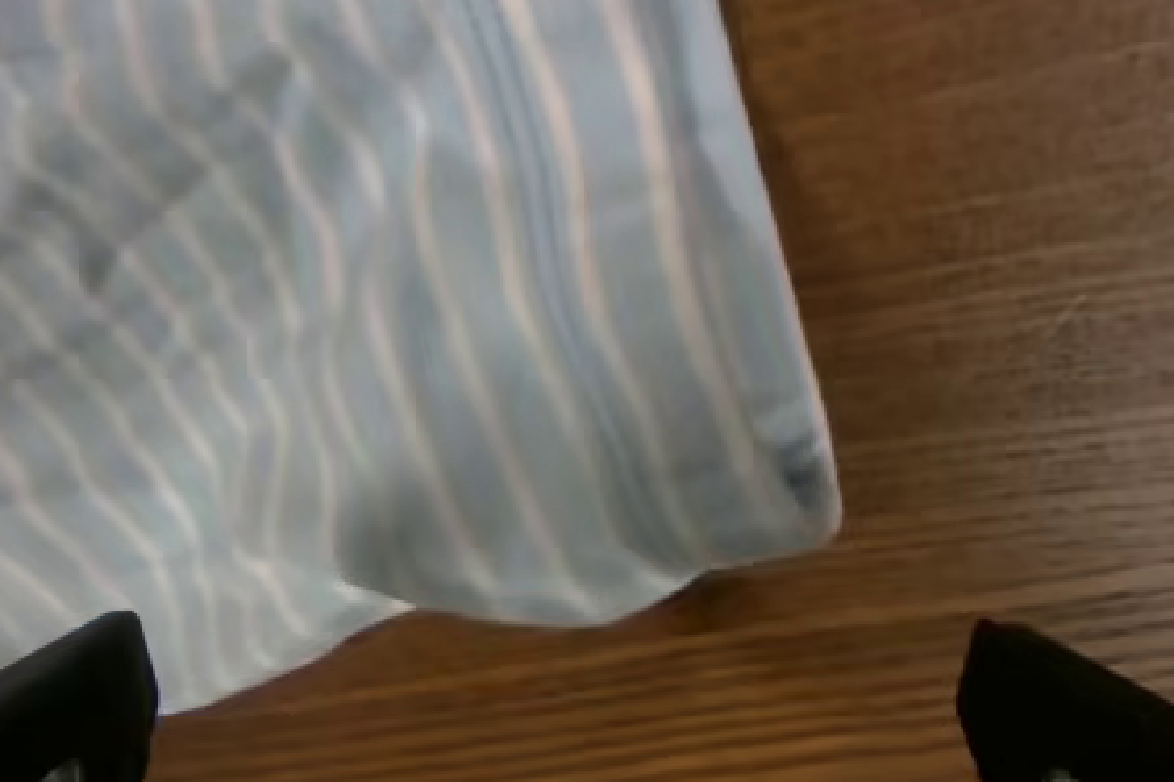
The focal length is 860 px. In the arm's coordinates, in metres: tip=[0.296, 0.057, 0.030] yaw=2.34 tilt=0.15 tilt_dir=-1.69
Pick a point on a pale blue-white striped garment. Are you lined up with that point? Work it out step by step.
Pale blue-white striped garment: at (272, 333)
Where the gripper would land: (602, 486)
Offset right in the picture: about -0.052 m
Offset up in the picture: about 0.022 m
Picture right, in the arm's axes = (cos(yaw), sin(yaw)) = (cos(2.34), sin(2.34)) = (-0.696, 0.718)
Picture up, in the arm's axes = (-sin(yaw), cos(yaw)) = (-0.718, -0.696)
Move = offset right * picture right + offset up * picture up = -0.052 * (-0.696, 0.718) + 0.022 * (-0.718, -0.696) = (0.020, -0.053) m
Target = tip + move = (0.296, 0.057) + (0.020, -0.053) = (0.316, 0.004) m
Length of the move = sqrt(0.020^2 + (-0.053)^2) = 0.057 m
Lined up (within 0.02 m)? 0.057 >= 0.02, so no
